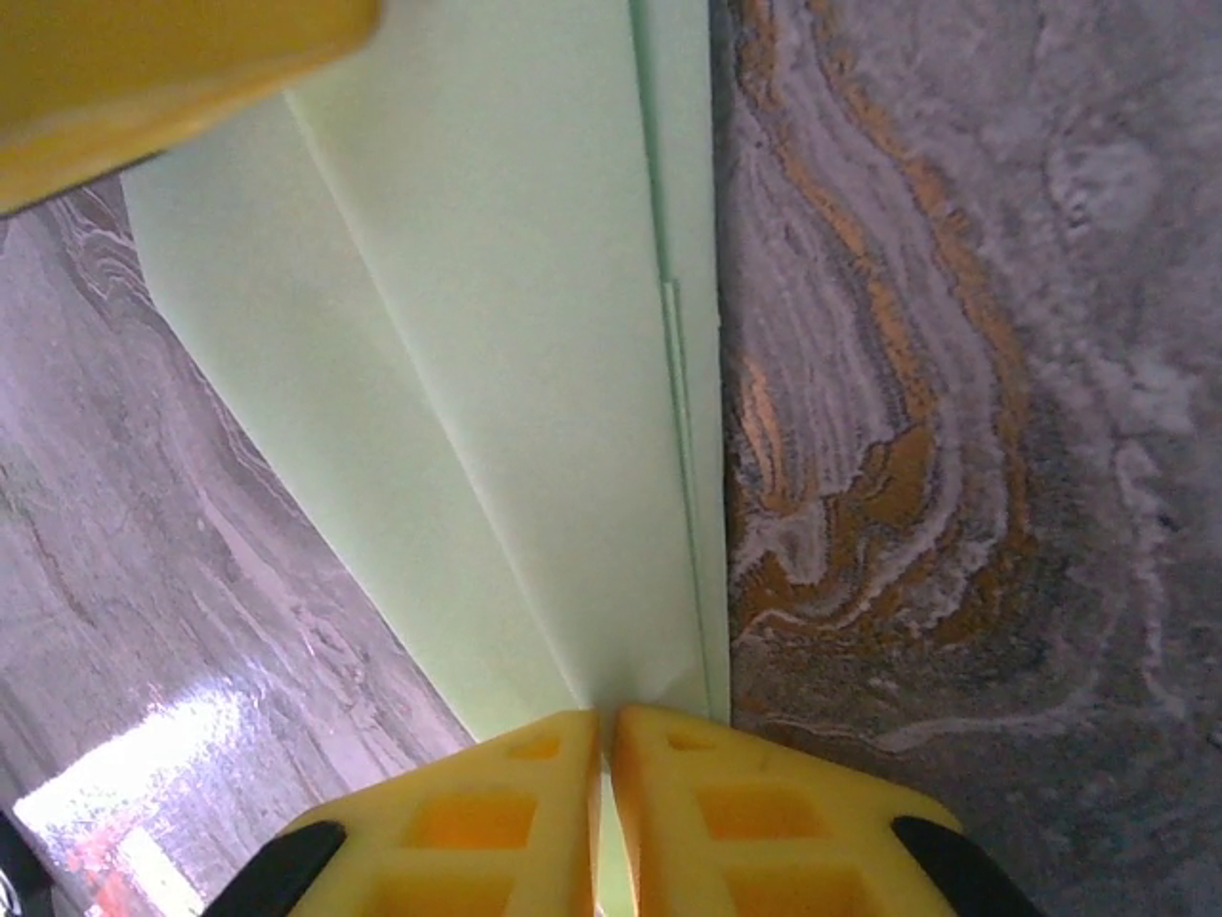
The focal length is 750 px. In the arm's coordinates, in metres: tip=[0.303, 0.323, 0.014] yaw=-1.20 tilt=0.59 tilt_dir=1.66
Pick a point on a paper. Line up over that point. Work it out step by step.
Paper: at (518, 344)
Spot straight below the gripper: (623, 739)
Offset right in the picture ≈ -0.010 m
Offset up in the picture ≈ 0.050 m
Picture right, in the arm's axes = (cos(yaw), sin(yaw)) = (cos(-1.20), sin(-1.20)) = (0.362, -0.932)
Picture up, in the arm's axes = (-sin(yaw), cos(yaw)) = (0.932, 0.362)
Move = offset right × picture right + offset up × picture up = -0.010 × (0.362, -0.932) + 0.050 × (0.932, 0.362) = (0.043, 0.027) m
Target = tip + move = (0.303, 0.323) + (0.043, 0.027) = (0.346, 0.350) m
Length of the move = √(0.043² + 0.027²) = 0.051 m
Already lined up (within 0.02 m)? 0.051 ≥ 0.02, so no
